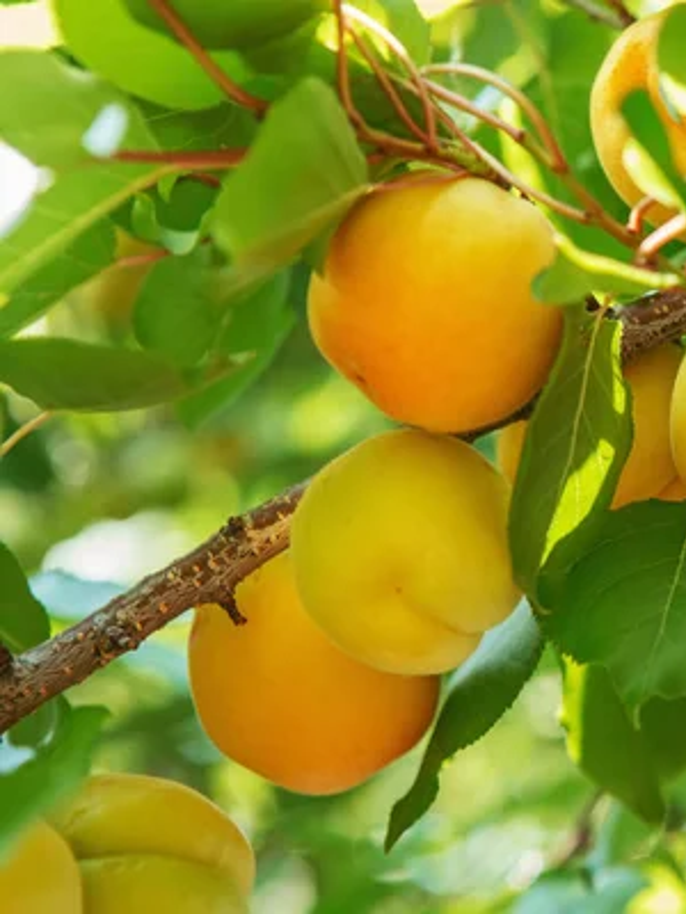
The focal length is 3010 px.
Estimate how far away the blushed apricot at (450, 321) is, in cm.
50.2
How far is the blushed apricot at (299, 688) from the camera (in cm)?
57.0
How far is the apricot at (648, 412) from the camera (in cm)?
55.1
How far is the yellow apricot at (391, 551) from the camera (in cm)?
52.9
